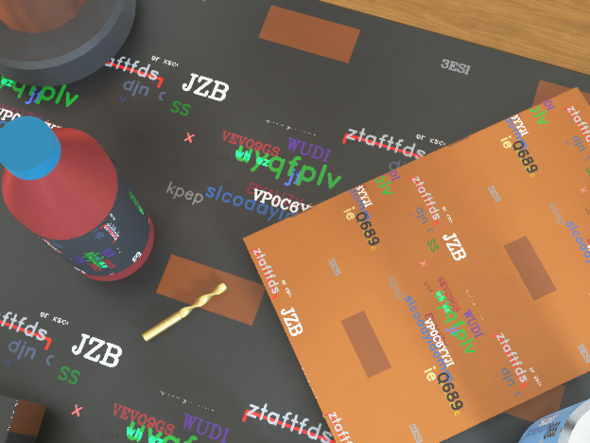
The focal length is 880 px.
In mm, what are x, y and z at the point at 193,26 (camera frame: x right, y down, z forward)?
(-75, -143, 646)

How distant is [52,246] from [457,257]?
0.825ft

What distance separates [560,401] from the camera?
55.2 centimetres

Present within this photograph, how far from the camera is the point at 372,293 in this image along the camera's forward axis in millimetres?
559

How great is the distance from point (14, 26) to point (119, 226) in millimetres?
187

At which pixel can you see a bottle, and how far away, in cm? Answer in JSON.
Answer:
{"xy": [73, 198], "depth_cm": 46.9}

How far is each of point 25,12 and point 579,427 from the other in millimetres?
429

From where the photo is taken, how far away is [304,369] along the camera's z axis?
0.547 m

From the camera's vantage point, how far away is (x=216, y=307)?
1.909ft

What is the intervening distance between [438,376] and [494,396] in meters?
0.036

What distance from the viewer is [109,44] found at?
0.622 m

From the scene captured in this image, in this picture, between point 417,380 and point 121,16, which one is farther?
point 121,16

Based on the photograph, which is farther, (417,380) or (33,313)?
(33,313)

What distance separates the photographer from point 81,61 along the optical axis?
614mm

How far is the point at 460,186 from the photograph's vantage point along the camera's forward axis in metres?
0.577

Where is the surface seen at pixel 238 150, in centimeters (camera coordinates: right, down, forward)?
(-3.9, -5.0, 61.4)

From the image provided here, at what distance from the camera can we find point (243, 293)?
0.583 metres
